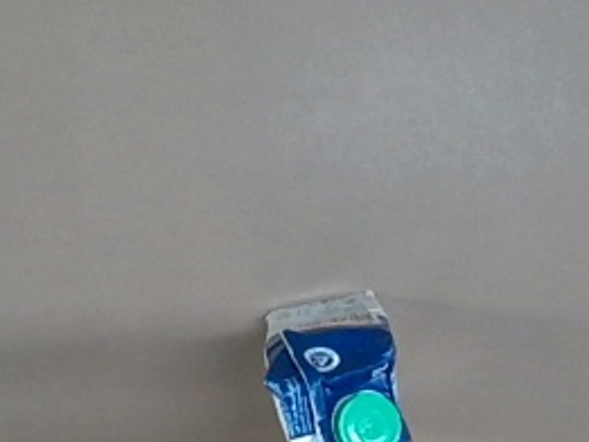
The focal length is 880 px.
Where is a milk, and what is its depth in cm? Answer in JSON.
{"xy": [341, 420], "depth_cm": 40.9}
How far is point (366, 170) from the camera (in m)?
0.592
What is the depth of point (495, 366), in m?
0.613
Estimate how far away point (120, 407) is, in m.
0.613
